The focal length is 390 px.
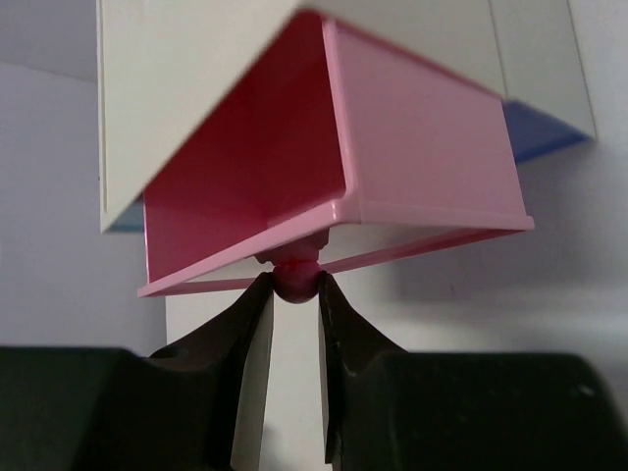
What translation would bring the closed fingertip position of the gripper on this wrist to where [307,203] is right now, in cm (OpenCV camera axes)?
(0.3, -3.6, 4.7)

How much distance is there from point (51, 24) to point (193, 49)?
1.889 feet

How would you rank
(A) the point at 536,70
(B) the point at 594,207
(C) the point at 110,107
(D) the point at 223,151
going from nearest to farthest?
(A) the point at 536,70 → (B) the point at 594,207 → (D) the point at 223,151 → (C) the point at 110,107

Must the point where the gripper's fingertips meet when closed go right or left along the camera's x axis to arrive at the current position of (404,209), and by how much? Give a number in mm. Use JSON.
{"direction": "right", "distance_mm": 24}

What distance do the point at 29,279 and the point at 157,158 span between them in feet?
2.033

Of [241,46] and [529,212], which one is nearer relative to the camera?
[241,46]

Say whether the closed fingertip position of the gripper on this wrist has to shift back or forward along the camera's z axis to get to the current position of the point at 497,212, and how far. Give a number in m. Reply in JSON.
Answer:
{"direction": "back", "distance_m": 0.052}

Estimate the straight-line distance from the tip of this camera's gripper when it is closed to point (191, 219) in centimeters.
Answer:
8.0

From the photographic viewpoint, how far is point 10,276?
0.595 metres

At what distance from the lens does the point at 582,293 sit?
0.561 ft

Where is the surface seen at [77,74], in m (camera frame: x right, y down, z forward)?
(-0.404, -0.285, 0.647)

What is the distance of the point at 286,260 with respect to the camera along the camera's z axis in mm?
126

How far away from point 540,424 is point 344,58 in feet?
0.219

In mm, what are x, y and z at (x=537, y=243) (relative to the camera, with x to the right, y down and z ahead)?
(109, 1, 187)

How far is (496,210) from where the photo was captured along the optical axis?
0.097m

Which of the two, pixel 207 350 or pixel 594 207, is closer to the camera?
pixel 207 350

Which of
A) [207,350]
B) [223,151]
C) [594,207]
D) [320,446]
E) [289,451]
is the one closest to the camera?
[207,350]

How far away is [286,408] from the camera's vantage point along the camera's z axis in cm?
36.6

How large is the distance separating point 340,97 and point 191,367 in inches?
2.11

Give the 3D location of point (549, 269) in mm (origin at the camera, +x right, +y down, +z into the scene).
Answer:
(112, 13, 182)

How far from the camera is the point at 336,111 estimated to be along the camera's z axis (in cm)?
7.1

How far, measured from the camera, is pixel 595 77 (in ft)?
0.553

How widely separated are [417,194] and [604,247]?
135 millimetres

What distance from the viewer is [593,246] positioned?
0.168m

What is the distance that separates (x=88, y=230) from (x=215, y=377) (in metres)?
0.712

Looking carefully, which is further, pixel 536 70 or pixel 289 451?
pixel 289 451

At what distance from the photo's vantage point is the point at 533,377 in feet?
0.106
